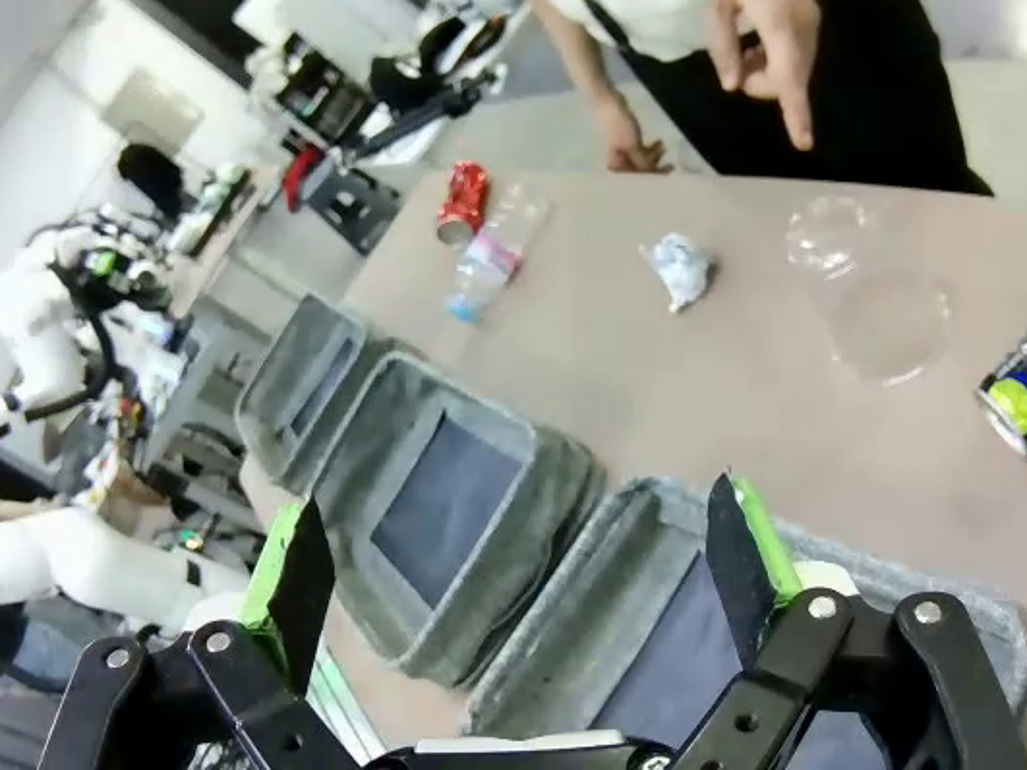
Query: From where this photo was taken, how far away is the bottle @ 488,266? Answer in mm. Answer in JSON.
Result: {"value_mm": 859}
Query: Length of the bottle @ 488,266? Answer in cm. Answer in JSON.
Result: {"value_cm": 19.1}
